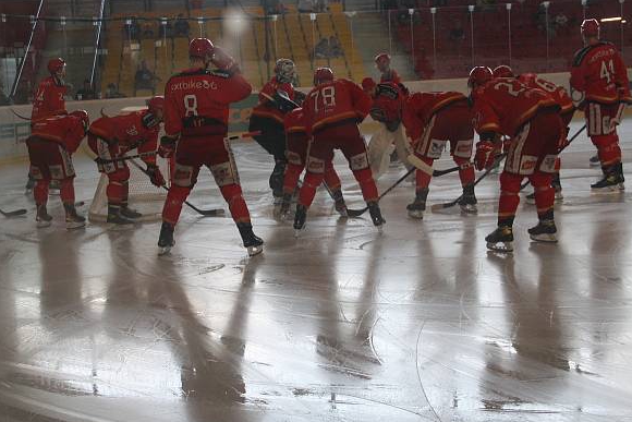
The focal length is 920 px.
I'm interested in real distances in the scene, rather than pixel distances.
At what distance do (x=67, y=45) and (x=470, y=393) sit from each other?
47.3ft

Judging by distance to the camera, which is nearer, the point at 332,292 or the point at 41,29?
the point at 332,292

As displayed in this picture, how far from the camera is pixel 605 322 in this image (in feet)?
15.0

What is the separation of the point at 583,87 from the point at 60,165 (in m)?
5.21

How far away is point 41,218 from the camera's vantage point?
338 inches

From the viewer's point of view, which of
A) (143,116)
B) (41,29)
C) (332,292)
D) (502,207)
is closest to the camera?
(332,292)

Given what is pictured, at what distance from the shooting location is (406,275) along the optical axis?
581cm

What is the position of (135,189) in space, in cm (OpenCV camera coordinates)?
(-194, -23, 989)

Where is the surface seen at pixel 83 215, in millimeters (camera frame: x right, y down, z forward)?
(-2255, 43, 8884)

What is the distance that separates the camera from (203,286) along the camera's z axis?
18.9 ft

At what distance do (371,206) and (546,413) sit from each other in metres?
4.17

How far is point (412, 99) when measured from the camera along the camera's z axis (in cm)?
842

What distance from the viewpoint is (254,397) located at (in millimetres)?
3719

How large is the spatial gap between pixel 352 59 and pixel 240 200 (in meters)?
11.4

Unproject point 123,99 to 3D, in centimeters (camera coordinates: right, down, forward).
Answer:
(-357, -206, 1698)

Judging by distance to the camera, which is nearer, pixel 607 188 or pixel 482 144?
pixel 482 144

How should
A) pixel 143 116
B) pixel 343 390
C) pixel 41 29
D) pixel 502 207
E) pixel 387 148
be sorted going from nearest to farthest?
pixel 343 390 < pixel 502 207 < pixel 143 116 < pixel 387 148 < pixel 41 29

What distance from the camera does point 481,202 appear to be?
888cm

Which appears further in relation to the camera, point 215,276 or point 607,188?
point 607,188

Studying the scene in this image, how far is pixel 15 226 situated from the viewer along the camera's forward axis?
8.71 metres

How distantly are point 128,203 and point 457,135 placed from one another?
3.21m

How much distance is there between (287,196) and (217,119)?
1925 millimetres

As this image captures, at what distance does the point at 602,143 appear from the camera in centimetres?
930
